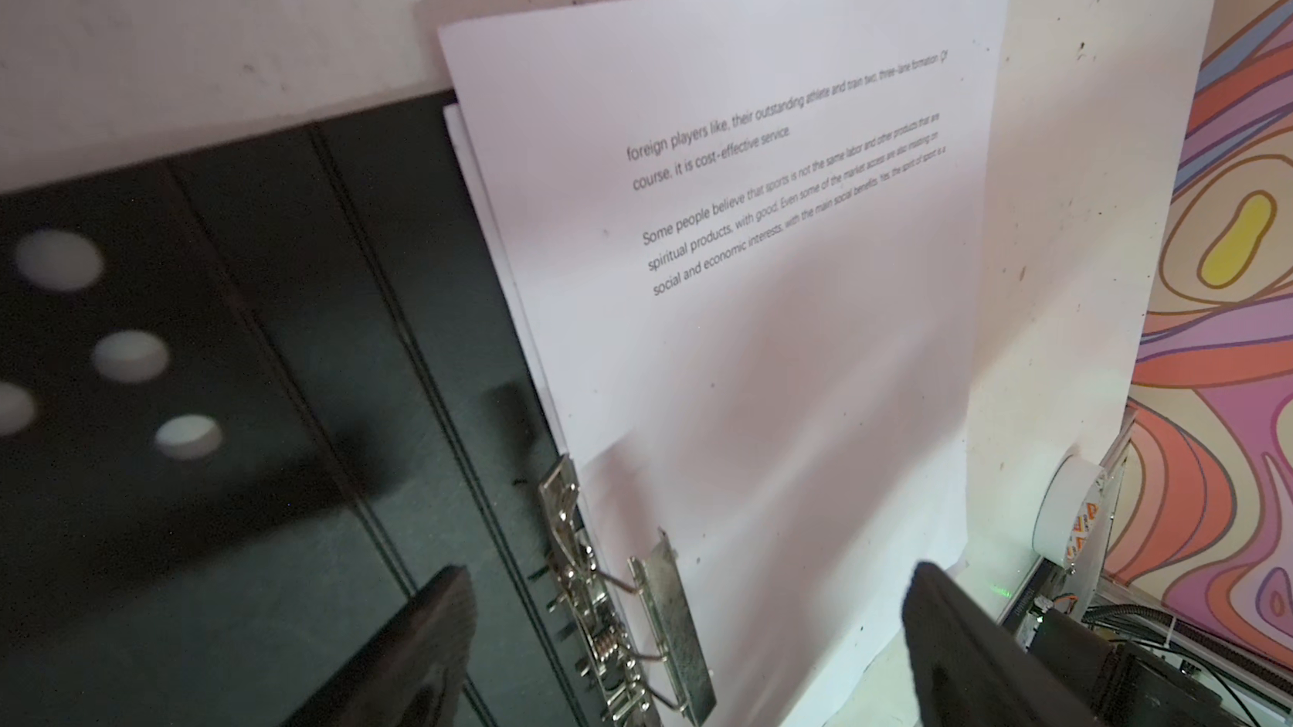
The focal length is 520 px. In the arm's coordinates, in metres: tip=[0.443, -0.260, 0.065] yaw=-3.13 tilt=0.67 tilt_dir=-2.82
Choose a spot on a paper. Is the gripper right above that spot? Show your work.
Paper: at (730, 154)
Where the gripper would land: (560, 481)
Error right in the picture ≈ 0.054 m
Error up in the picture ≈ 0.074 m
Picture right, in the arm's axes = (cos(yaw), sin(yaw)) = (cos(-3.13), sin(-3.13)) = (-1.000, -0.012)
Picture up, in the arm's axes = (-sin(yaw), cos(yaw)) = (0.012, -1.000)
Move = error right × picture right + error up × picture up = 0.054 × (-1.000, -0.012) + 0.074 × (0.012, -1.000) = (-0.053, -0.075) m
Goal = tip + move = (0.443, -0.260) + (-0.053, -0.075) = (0.390, -0.335) m
Length of the move = √((-0.053)² + (-0.075)²) = 0.092 m
Lined up (within 0.02 m)? 0.092 ≥ 0.02, so no
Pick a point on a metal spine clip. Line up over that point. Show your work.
Metal spine clip: at (616, 664)
Where the gripper would land: (560, 481)
Error right in the picture ≈ 0.015 m
Error up in the picture ≈ -0.066 m
Picture right, in the arm's axes = (cos(yaw), sin(yaw)) = (cos(-3.13), sin(-3.13)) = (-1.000, -0.012)
Picture up, in the arm's axes = (-sin(yaw), cos(yaw)) = (0.012, -1.000)
Move = error right × picture right + error up × picture up = 0.015 × (-1.000, -0.012) + (-0.066) × (0.012, -1.000) = (-0.016, 0.066) m
Goal = tip + move = (0.443, -0.260) + (-0.016, 0.066) = (0.427, -0.194) m
Length of the move = √((-0.016)² + 0.066²) = 0.068 m
Lined up before moving (within 0.02 m)? 0.068 ≥ 0.02, so no
